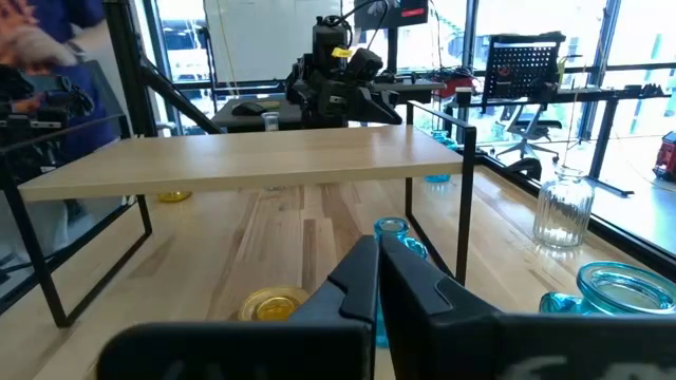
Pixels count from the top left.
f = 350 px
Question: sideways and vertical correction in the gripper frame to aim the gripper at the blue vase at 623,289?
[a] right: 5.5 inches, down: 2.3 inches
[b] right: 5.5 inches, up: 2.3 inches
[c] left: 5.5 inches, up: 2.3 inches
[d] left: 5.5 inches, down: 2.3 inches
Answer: a

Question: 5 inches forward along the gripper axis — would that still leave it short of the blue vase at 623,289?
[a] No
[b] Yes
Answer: a

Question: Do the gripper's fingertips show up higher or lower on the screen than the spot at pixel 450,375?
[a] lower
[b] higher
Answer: b

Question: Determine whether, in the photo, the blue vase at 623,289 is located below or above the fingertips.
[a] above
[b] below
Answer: b

